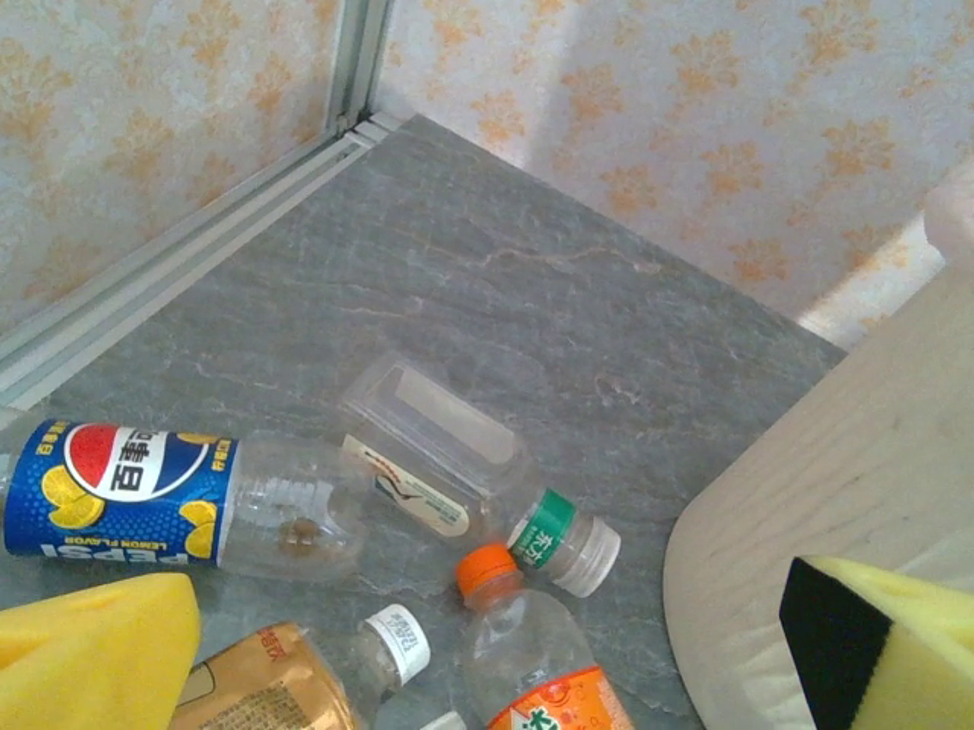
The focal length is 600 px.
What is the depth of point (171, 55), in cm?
37.9
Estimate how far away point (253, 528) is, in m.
0.251
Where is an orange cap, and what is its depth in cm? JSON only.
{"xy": [489, 561], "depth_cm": 29.6}
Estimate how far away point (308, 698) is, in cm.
20.9
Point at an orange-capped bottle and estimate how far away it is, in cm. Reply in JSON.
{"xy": [533, 672], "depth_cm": 25.5}
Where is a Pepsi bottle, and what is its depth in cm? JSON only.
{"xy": [265, 505], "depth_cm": 25.3}
